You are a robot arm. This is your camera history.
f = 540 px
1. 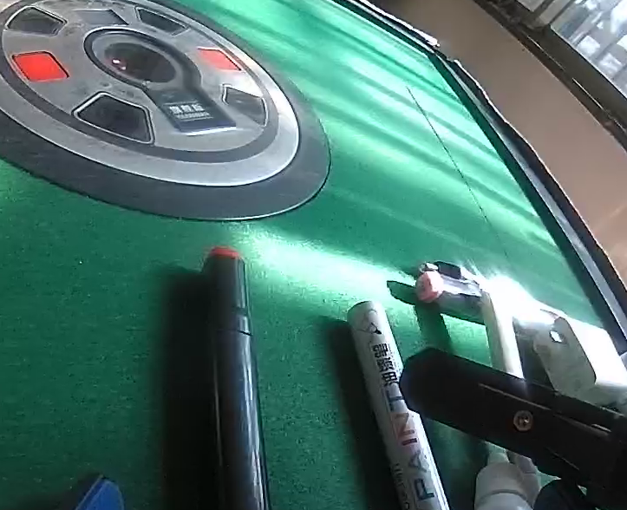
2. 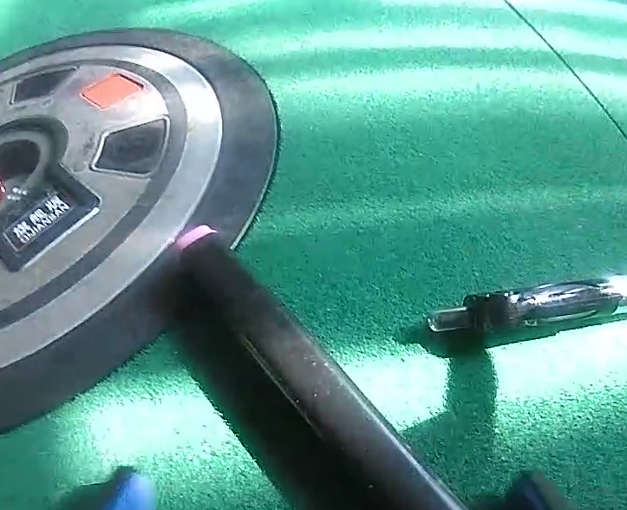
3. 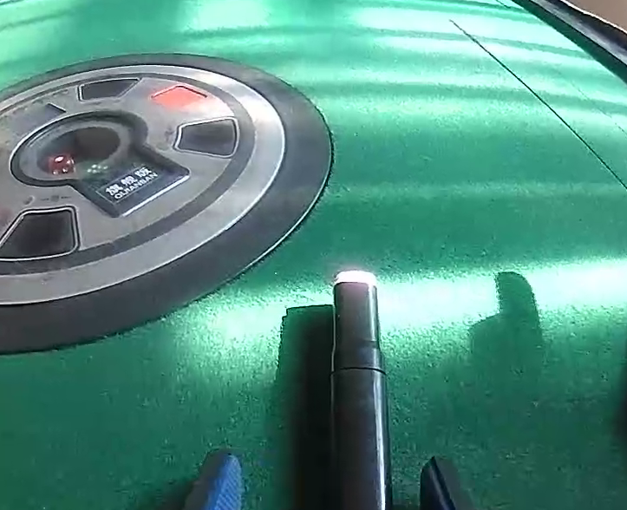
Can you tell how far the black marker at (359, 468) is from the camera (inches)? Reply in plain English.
Looks like 4.5 inches.
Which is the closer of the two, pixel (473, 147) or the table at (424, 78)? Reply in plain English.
Pixel (473, 147) is nearer the lens.
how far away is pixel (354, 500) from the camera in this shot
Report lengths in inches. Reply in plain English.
About 4.3 inches from the camera.
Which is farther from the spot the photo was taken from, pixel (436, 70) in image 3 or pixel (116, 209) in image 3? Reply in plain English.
Pixel (436, 70) in image 3 is the more distant one.
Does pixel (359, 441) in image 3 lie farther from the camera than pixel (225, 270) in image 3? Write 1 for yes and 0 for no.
0
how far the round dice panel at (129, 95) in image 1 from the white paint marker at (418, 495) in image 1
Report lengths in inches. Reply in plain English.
Around 8.1 inches.
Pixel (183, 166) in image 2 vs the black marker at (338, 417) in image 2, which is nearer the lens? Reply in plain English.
The black marker at (338, 417) in image 2 is the nearer one.
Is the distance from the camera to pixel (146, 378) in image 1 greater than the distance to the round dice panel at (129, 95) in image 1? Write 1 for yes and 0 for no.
0
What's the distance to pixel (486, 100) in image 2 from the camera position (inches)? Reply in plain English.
Maybe 8.3 inches.
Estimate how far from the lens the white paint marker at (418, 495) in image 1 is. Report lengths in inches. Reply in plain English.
Somewhere near 6.0 inches.
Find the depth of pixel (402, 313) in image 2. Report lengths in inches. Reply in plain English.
Maybe 5.7 inches.
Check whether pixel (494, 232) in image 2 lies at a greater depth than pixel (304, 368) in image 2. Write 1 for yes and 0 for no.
1
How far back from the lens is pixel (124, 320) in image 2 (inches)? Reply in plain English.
Approximately 5.7 inches.
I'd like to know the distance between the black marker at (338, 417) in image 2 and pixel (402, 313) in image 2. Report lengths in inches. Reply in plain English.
It's about 1.7 inches.
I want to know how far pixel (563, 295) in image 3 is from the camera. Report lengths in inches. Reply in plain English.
Somewhere near 7.0 inches.
